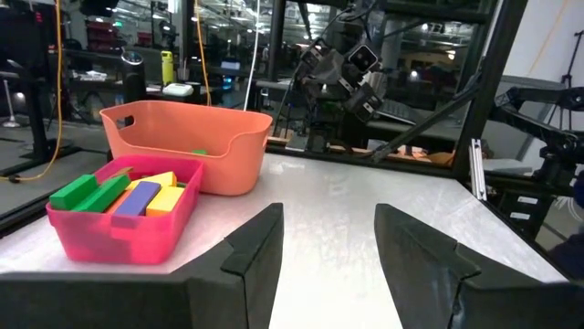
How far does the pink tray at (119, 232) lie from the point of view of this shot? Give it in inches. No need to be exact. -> It's roughly 12 in from the lens.
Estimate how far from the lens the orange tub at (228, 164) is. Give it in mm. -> Depth: 475 mm.
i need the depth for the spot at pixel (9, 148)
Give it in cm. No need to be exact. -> Depth: 267 cm.
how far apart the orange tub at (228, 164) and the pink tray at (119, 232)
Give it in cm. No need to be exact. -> The distance is about 20 cm.
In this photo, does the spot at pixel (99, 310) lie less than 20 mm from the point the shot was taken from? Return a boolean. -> False
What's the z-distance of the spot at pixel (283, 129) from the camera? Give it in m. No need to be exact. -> It's roughly 0.91 m from the lens.
